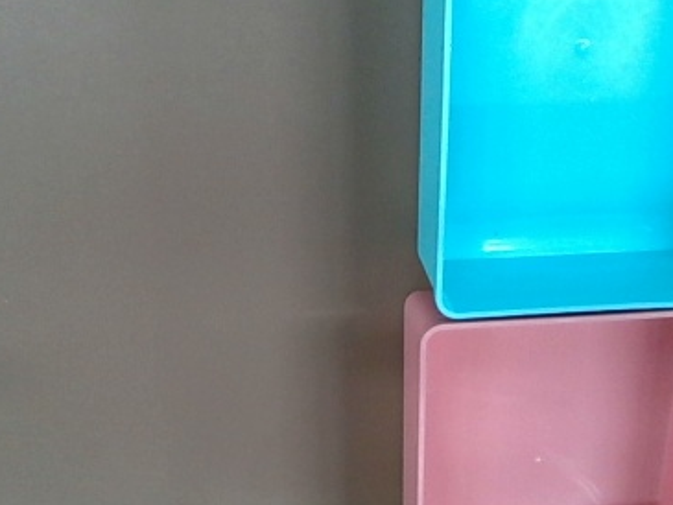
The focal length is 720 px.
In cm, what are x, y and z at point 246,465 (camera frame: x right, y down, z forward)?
(-7.6, 17.9, 58.3)

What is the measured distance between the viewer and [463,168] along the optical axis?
54.3cm

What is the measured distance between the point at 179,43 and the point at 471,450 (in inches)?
15.59

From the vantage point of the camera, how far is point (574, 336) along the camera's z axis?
58.6cm

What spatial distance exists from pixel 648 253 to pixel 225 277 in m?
0.320

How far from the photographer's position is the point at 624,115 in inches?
21.48

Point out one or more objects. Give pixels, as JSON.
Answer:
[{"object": "blue bin", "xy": [448, 137]}]

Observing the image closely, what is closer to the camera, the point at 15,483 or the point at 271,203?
the point at 271,203

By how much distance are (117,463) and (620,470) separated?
0.426m

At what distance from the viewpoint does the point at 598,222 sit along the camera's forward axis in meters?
0.565

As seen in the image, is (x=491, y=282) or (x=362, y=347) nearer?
(x=491, y=282)

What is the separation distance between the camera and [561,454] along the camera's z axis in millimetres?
613

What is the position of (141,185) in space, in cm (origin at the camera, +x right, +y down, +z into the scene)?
(-14.4, -4.9, 51.5)

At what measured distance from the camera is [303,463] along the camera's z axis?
0.588m

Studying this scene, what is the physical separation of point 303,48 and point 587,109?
0.208 m

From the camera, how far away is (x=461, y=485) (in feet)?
2.005

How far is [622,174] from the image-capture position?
21.94 inches
